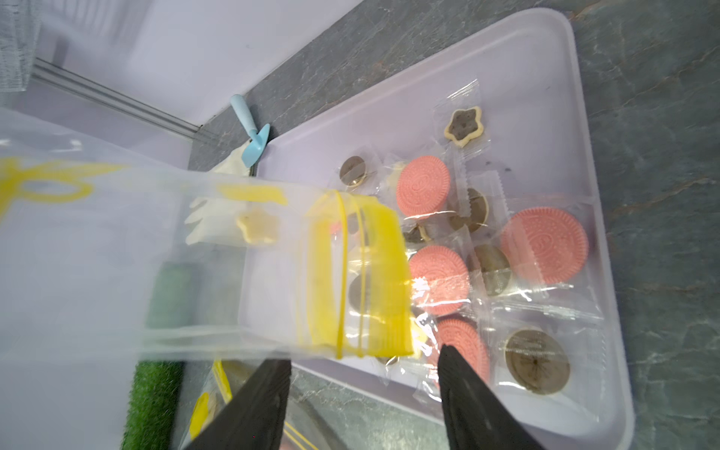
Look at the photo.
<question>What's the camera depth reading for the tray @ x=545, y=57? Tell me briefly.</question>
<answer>Depth: 17.6 cm.</answer>
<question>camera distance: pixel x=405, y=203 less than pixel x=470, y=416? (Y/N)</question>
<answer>N.</answer>
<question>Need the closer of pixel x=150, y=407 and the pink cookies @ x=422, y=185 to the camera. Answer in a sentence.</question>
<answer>The pink cookies @ x=422, y=185 are in front.</answer>
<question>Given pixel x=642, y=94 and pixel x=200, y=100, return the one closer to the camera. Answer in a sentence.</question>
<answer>Pixel x=642, y=94 is nearer the lens.</answer>
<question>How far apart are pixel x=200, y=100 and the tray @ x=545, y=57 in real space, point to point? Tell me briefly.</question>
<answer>roughly 68.1 cm</answer>
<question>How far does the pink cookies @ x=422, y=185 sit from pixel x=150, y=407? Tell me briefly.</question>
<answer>Roughly 55.8 cm.</answer>
